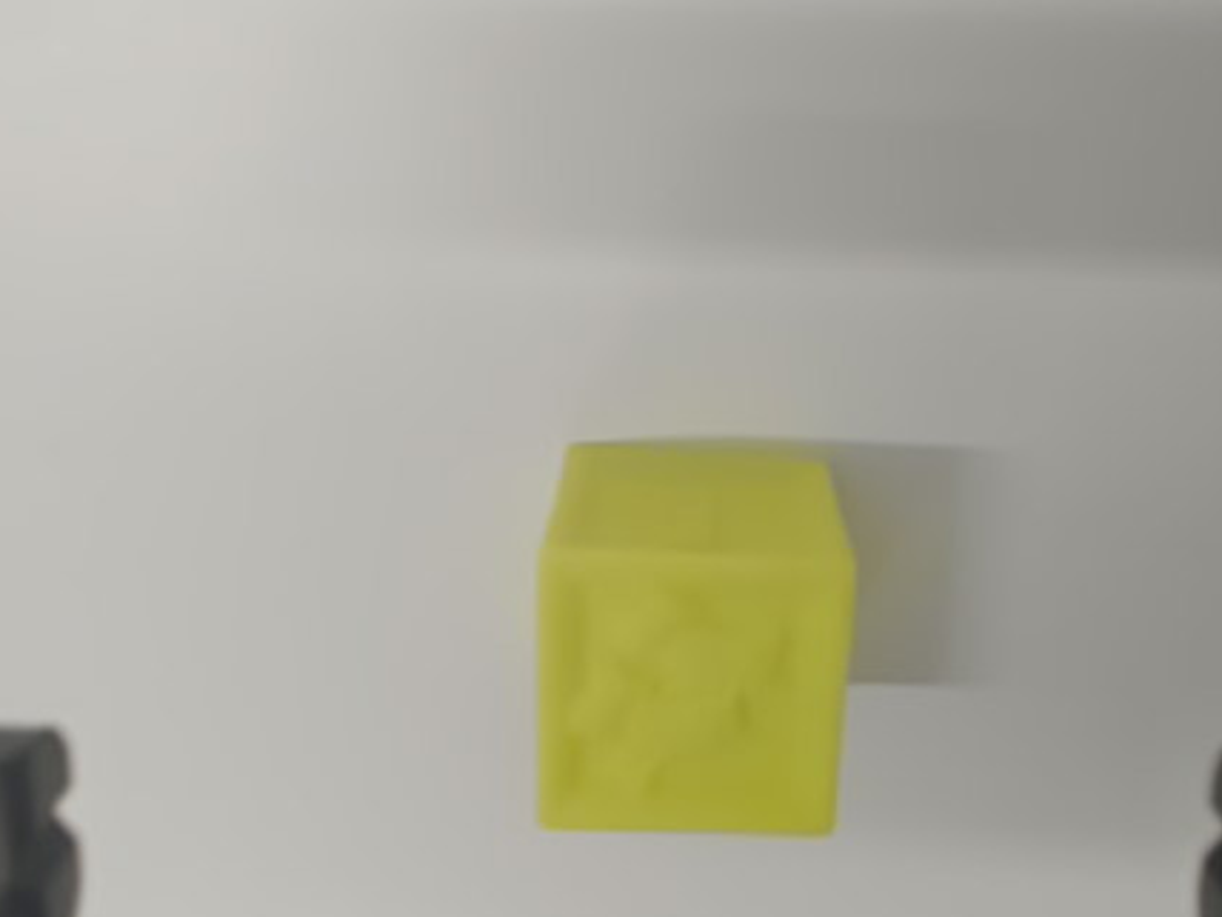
Input: Does the small yellow cube fit in 40 mm of space side to side?
Output: No.
Input: How far away does the small yellow cube sit from the point where this was shot?
Output: Close to 247 mm.
Input: The small yellow cube: how long?
Output: Approximately 75 mm.
